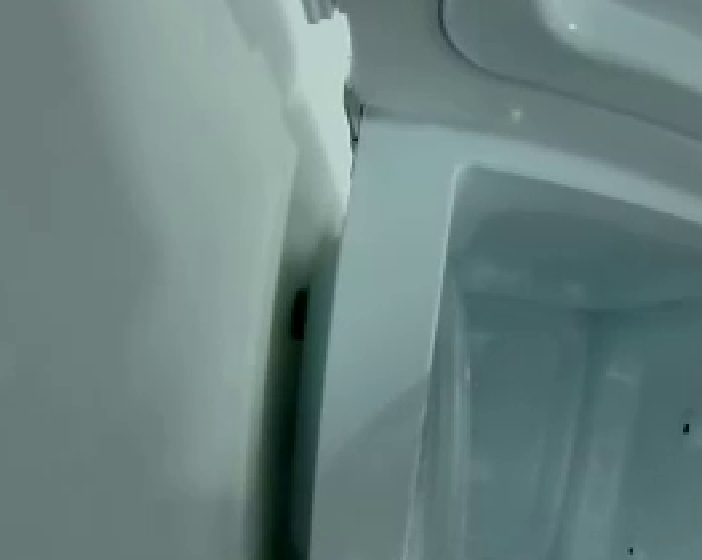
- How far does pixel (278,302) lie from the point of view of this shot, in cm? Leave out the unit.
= 13.1
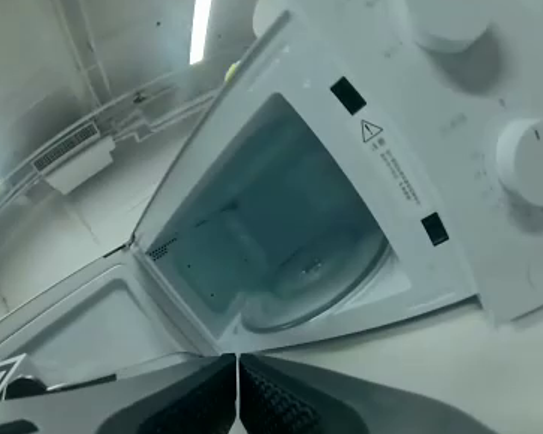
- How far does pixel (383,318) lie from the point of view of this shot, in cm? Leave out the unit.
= 17.9
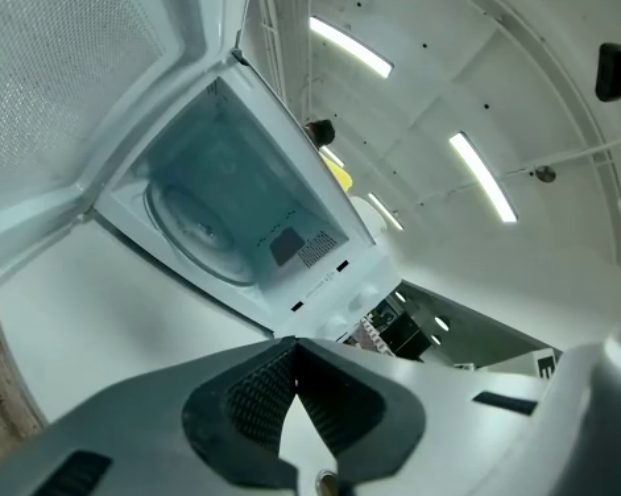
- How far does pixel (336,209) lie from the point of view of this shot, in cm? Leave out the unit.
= 28.5
